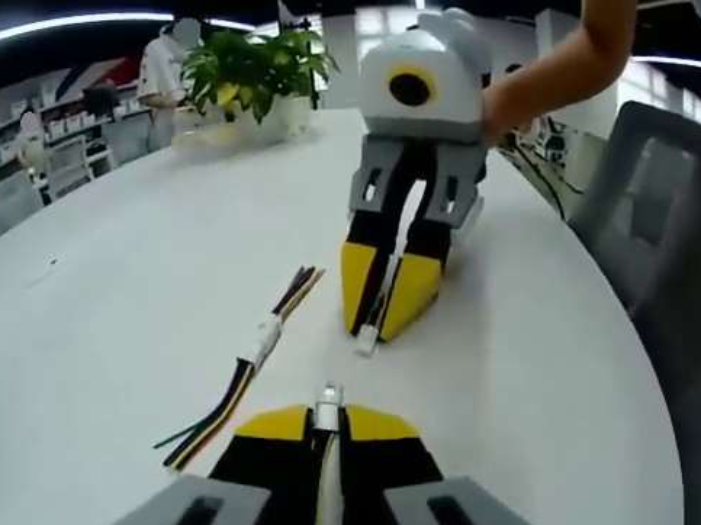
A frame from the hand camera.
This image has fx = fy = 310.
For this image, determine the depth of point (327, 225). Approximately 28.8 cm.
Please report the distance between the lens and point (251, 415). Approximately 12.2 cm.
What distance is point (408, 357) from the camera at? Approximately 15.2 cm.
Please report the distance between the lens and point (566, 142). Approximately 292.9 cm.
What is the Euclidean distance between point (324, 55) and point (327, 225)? Approximately 57.6 cm.
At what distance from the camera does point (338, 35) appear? Approximately 378.9 cm.
